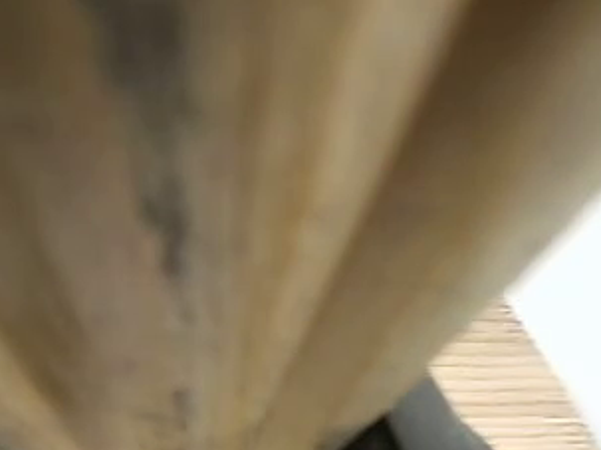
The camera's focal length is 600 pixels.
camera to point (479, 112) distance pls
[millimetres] Approx. 44 mm.
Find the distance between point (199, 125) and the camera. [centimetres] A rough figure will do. Approx. 4 cm.
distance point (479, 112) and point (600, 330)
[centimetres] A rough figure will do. Approx. 32 cm.
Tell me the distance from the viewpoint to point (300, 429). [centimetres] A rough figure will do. Approx. 7 cm.
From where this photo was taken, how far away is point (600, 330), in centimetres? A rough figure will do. Approx. 33 cm.
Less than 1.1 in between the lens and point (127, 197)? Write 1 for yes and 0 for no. 0
